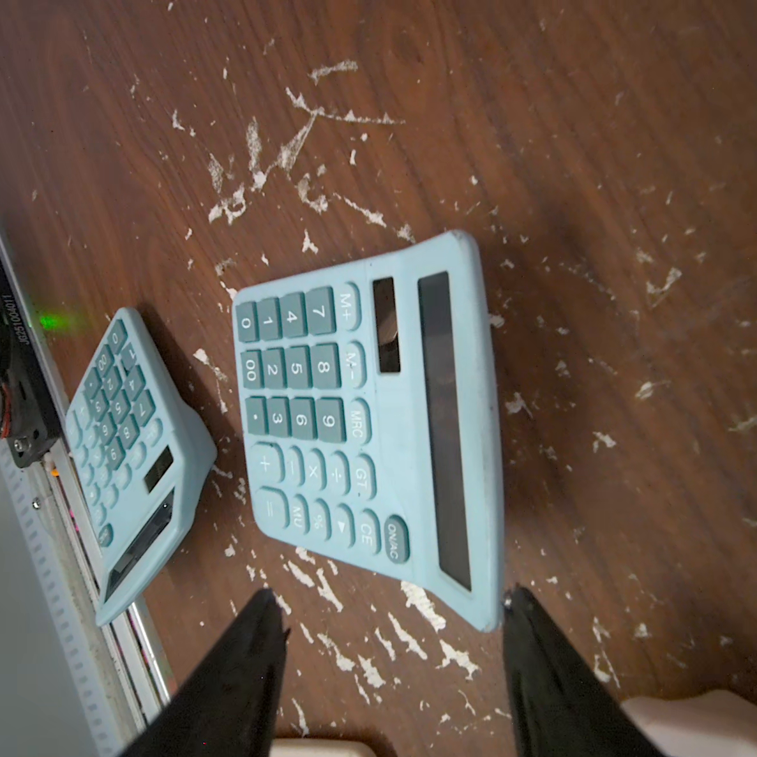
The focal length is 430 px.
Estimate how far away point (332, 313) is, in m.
0.175
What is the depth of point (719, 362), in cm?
13.2
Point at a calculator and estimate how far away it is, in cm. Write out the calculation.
Location: (140, 440)
Opposite edges: (118, 311), (162, 567)
Span in the image = √((162 − 118)² + (567 − 311)²) = 260 px
Real span ≈ 14.7 cm
Depth = focal length × real span / span in the image = 430 × 14.7 / 260 = 24.3 cm
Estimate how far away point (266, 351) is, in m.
0.203
